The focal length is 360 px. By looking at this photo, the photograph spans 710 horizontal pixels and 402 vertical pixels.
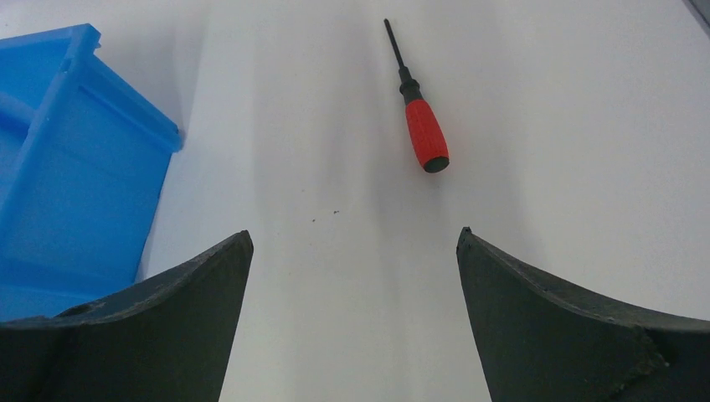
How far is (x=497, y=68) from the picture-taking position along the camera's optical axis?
282 millimetres

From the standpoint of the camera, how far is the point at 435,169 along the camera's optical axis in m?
0.25

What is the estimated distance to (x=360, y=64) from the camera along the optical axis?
12.48 inches

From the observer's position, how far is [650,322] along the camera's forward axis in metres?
0.06

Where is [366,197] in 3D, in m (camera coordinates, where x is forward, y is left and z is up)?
(0.268, -0.006, 0.003)

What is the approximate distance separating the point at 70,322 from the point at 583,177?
266 mm

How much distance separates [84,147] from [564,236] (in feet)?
1.07

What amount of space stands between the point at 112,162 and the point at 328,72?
0.618 ft

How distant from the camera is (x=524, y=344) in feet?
0.30

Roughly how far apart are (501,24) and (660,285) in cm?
22.2

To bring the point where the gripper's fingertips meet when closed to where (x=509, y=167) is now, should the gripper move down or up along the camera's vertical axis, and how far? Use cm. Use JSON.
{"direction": "up", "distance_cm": 4.1}

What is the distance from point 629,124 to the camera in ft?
0.79

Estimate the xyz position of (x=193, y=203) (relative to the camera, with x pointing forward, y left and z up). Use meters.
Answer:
(0.304, 0.139, -0.002)

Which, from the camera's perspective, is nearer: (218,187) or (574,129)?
(574,129)

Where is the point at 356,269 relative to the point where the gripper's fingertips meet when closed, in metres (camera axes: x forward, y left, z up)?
(0.100, 0.000, -0.030)

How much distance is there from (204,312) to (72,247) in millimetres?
200

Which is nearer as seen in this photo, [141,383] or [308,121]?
[141,383]

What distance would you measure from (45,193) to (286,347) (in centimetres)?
18.1

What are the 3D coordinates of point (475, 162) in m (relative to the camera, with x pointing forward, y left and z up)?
(0.257, -0.084, 0.027)

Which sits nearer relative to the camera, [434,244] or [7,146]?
[434,244]

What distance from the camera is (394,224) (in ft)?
0.83

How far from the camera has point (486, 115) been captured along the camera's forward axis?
0.882 ft

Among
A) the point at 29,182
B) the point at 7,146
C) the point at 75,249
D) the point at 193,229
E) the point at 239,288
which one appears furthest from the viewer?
the point at 7,146

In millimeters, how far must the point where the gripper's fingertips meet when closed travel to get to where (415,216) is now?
112

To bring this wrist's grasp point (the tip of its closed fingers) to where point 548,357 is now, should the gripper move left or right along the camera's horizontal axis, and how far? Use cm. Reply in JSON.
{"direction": "right", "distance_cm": 4.4}

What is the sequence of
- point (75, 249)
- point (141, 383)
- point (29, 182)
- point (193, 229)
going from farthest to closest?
point (193, 229) > point (75, 249) > point (29, 182) > point (141, 383)

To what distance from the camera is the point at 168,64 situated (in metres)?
0.38
